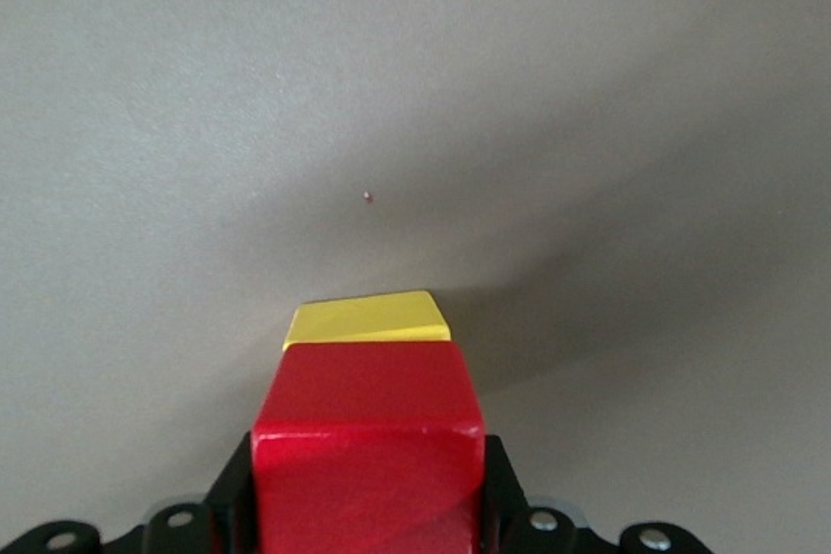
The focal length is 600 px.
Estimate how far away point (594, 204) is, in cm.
22.9
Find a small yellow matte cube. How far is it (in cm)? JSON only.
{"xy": [368, 318], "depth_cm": 20.1}
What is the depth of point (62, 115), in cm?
20.7
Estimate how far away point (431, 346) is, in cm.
17.8
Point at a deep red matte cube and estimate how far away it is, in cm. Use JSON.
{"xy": [365, 481], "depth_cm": 13.4}
